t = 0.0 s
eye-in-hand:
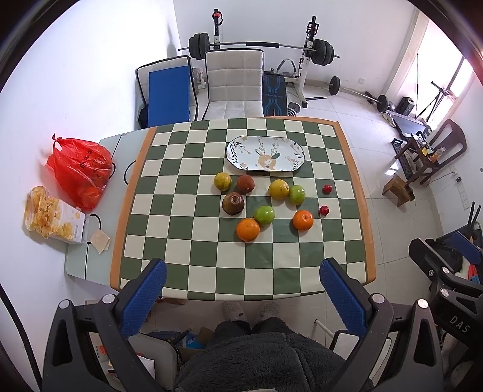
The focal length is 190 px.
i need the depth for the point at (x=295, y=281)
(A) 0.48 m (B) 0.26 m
(A) 0.48 m
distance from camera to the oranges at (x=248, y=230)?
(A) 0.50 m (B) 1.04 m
(A) 0.50 m
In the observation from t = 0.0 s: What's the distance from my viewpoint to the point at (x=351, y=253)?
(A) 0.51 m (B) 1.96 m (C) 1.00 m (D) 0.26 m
(A) 0.51 m
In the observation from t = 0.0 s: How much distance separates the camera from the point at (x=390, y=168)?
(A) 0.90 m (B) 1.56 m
(B) 1.56 m
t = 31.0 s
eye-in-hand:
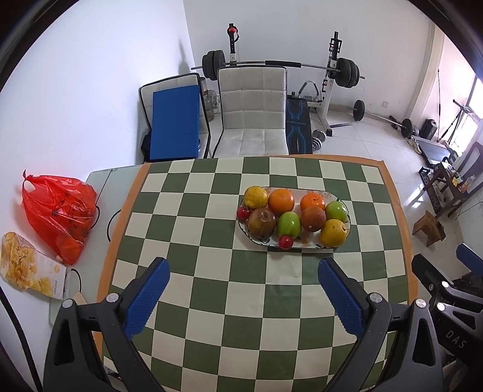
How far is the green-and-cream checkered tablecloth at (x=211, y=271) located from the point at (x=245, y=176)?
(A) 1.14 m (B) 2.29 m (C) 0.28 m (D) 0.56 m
(C) 0.28 m
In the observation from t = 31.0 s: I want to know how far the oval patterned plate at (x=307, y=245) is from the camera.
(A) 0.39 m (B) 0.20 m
(A) 0.39 m
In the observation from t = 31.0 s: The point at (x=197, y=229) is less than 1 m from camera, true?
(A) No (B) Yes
(B) Yes
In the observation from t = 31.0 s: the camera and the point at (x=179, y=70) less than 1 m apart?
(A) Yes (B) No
(B) No
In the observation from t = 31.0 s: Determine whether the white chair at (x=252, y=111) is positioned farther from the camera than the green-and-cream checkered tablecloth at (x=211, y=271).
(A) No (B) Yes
(B) Yes
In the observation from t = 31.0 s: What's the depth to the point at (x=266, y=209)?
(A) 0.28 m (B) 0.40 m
(B) 0.40 m
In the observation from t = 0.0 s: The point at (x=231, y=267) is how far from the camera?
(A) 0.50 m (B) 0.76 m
(A) 0.50 m
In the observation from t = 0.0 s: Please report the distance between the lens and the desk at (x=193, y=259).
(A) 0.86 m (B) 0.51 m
(B) 0.51 m
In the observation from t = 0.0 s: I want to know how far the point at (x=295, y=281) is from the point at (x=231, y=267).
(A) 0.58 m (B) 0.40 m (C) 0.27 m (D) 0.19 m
(D) 0.19 m
